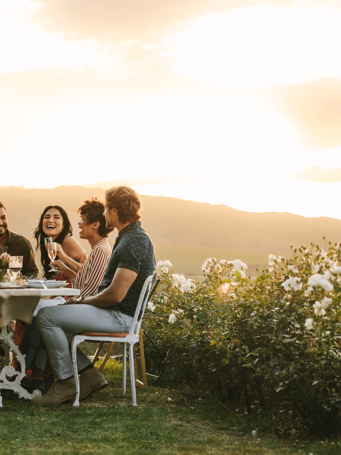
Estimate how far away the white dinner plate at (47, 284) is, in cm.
410.9
